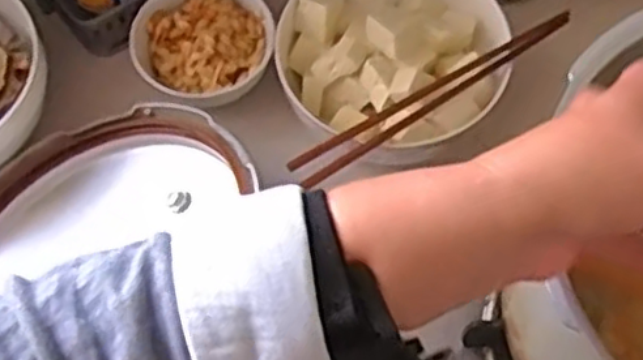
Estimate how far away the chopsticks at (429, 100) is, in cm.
61.0
